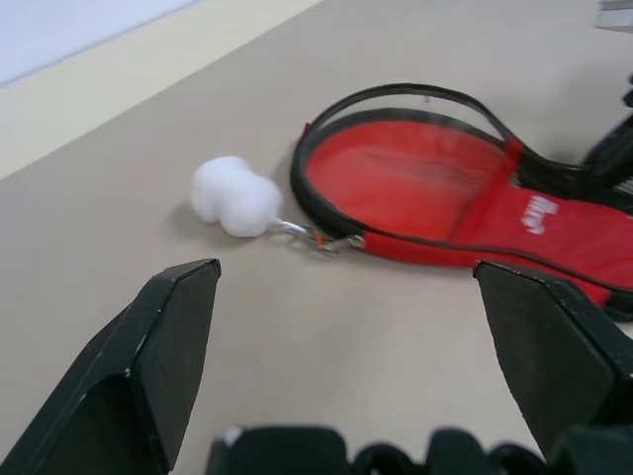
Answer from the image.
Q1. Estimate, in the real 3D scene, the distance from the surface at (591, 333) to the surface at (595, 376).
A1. 0.7 cm

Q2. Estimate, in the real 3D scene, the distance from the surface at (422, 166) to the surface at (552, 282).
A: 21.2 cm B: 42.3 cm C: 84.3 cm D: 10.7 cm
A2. A: 21.2 cm

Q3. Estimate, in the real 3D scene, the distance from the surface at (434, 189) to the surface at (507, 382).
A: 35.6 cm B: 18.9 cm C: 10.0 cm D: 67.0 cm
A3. B: 18.9 cm

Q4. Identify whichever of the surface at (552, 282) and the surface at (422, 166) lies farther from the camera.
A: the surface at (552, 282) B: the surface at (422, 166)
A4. B: the surface at (422, 166)

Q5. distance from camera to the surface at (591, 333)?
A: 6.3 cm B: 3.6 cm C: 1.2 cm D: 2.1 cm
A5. A: 6.3 cm

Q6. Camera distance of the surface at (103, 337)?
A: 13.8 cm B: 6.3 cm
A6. B: 6.3 cm

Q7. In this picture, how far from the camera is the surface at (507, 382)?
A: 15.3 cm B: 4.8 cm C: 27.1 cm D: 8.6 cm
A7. D: 8.6 cm

